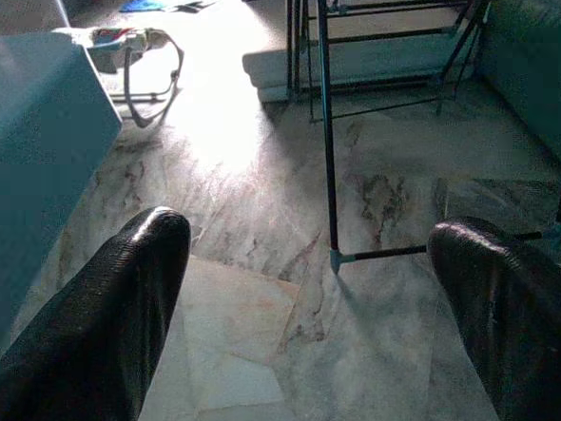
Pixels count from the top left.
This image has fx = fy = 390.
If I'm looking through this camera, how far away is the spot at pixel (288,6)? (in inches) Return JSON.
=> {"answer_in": 42.4}
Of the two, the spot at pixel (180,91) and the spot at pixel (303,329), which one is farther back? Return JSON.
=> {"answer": "spot at pixel (180,91)"}
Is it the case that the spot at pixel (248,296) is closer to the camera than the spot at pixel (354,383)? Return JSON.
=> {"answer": false}
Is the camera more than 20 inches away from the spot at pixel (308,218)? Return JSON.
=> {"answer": true}
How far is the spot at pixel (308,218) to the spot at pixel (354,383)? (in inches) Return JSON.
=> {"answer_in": 17.3}
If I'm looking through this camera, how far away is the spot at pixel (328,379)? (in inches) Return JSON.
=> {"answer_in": 29.5}
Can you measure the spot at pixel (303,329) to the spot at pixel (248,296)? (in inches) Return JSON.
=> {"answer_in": 5.9}
